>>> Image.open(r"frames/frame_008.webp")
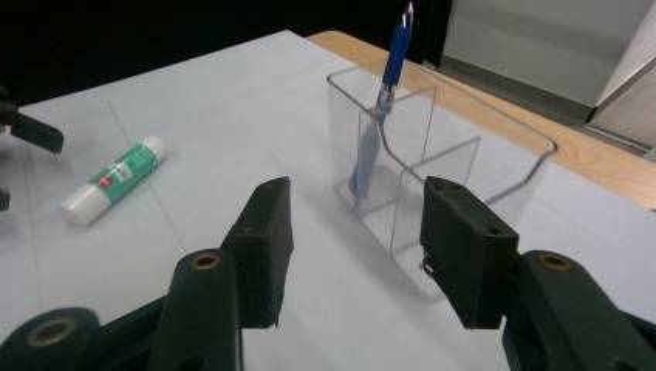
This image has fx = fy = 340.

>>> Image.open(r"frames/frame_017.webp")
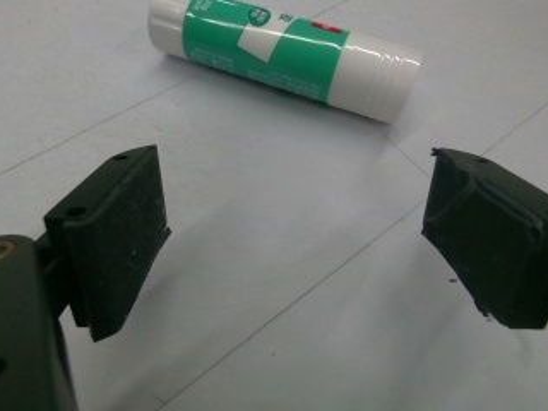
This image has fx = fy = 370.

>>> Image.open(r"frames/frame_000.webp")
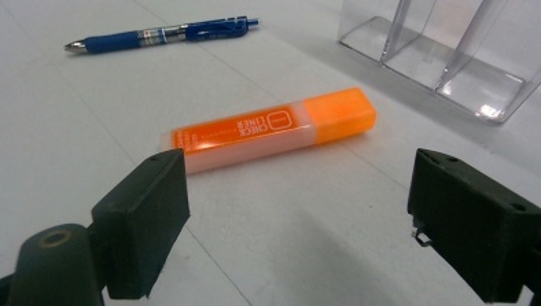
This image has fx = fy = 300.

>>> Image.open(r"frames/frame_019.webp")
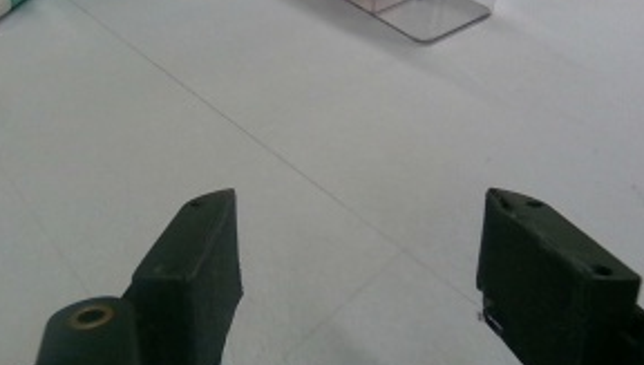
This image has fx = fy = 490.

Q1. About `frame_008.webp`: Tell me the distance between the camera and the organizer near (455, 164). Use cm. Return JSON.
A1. {"value_cm": 20.1}

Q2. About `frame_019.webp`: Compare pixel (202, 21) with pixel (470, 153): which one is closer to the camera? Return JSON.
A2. {"value": "pixel (470, 153)"}

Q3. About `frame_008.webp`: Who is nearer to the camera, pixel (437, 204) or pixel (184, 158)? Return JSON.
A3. {"value": "pixel (437, 204)"}

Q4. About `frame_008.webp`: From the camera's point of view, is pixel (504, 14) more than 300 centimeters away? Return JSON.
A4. {"value": false}

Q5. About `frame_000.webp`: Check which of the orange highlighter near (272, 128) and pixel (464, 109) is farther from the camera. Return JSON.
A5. {"value": "pixel (464, 109)"}

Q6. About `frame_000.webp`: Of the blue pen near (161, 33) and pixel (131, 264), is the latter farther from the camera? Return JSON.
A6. {"value": false}

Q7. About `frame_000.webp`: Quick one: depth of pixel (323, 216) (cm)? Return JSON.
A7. {"value_cm": 14.5}

